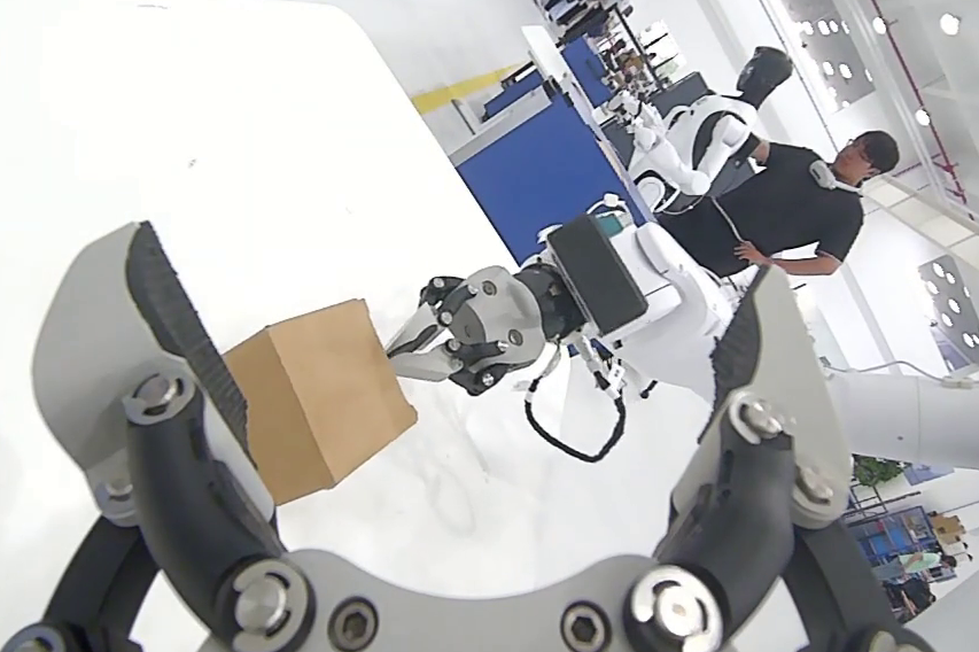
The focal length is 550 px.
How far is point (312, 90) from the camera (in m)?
0.567
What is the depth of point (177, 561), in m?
0.061
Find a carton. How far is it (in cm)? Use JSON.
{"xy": [323, 393], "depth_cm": 27.7}
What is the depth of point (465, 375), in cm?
36.3
